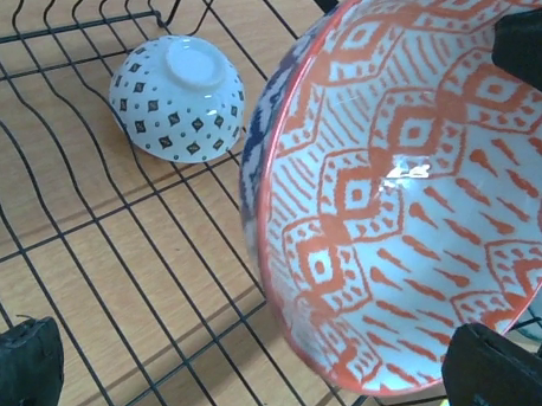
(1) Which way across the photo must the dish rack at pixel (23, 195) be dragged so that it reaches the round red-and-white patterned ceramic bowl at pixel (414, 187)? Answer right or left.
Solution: right
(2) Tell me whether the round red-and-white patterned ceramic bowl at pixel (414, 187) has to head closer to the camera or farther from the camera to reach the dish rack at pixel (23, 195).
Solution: farther
